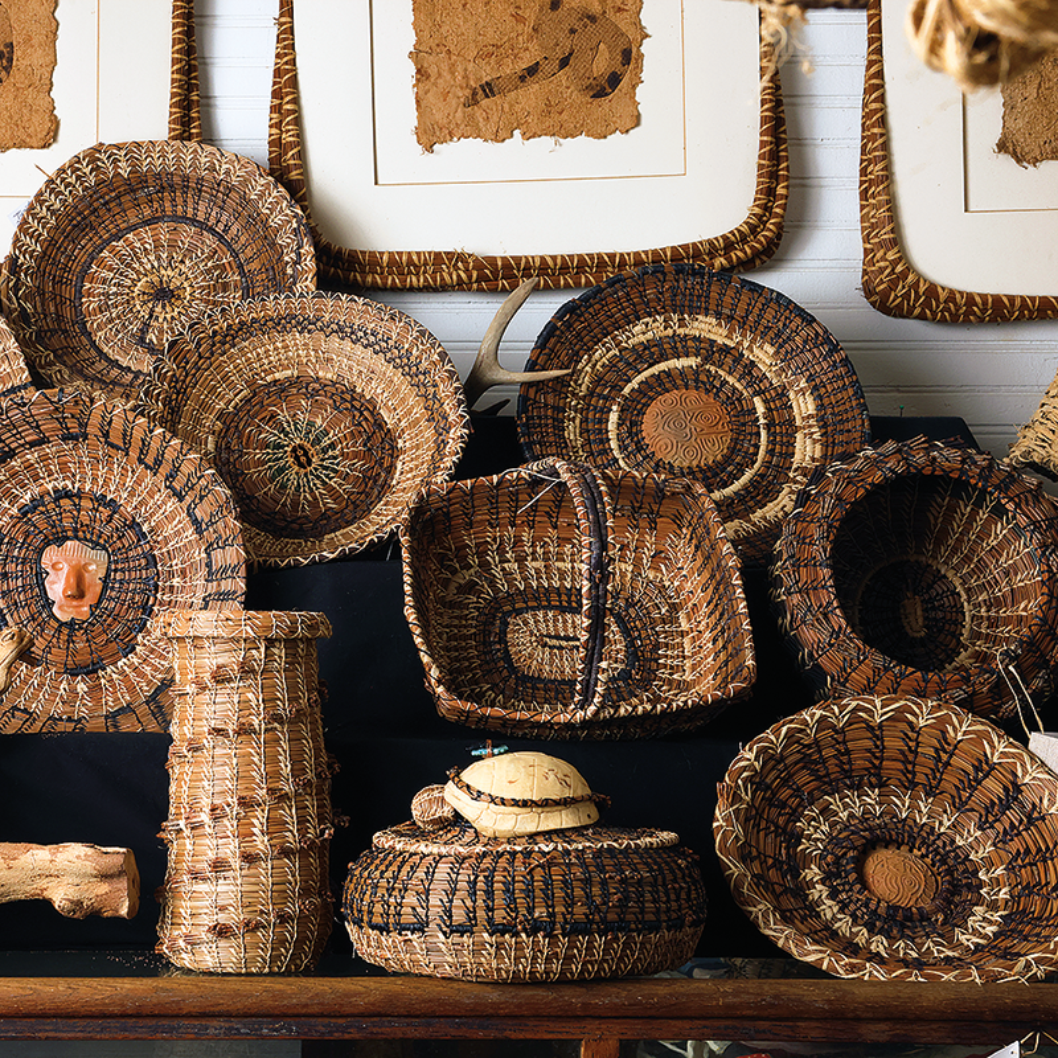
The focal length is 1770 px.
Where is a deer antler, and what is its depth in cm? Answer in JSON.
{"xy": [492, 348], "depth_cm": 175.2}
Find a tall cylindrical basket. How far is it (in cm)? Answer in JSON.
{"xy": [246, 795], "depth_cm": 135.0}
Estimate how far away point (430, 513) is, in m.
1.63
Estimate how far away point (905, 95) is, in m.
1.92
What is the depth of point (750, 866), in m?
1.41
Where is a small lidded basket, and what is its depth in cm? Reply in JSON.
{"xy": [523, 884], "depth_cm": 124.8}
